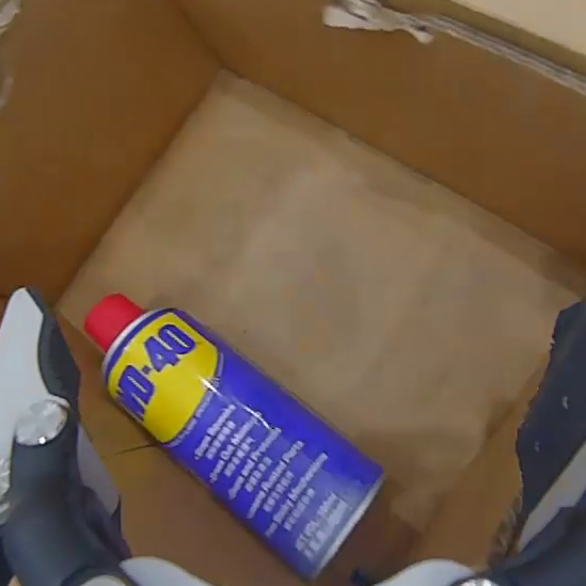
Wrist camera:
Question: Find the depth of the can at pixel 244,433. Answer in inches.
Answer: Roughly 10 inches from the viewpoint.

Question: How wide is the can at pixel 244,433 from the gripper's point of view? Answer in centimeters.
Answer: About 6 centimeters, judging by the image.

